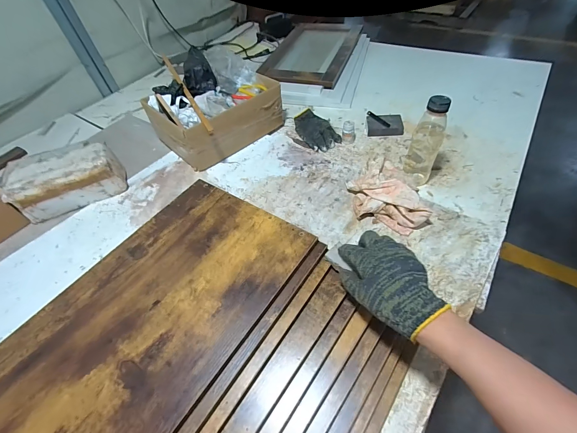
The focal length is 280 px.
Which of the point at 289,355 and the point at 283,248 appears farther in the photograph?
the point at 283,248

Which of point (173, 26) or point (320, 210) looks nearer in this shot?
point (320, 210)

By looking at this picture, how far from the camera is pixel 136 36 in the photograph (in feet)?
3.70

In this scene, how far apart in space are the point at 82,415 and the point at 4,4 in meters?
1.20

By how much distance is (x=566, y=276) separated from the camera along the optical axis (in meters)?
1.32

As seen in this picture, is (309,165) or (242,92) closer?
(309,165)

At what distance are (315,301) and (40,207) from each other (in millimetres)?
708

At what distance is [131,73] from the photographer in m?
1.17

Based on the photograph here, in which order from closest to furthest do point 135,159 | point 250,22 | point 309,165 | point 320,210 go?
point 320,210, point 309,165, point 135,159, point 250,22

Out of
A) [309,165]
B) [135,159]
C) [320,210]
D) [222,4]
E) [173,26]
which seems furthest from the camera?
[222,4]

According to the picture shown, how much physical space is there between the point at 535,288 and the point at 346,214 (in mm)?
1326

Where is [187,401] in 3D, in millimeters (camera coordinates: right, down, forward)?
(-113, 207, 316)

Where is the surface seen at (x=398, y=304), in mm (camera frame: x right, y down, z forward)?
(127, 101, 324)

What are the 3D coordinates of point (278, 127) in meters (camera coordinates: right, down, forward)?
(-0.033, -0.277, 0.873)

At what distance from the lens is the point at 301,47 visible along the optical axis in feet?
3.78

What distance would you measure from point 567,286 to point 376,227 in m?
1.32

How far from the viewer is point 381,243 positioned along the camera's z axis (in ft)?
1.23

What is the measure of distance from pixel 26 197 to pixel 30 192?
17 mm

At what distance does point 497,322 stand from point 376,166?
4.169ft

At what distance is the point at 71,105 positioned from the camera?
1.06 metres

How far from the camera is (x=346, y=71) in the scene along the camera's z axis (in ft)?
3.37

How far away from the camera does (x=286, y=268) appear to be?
0.41m

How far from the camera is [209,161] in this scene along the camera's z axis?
0.76 metres
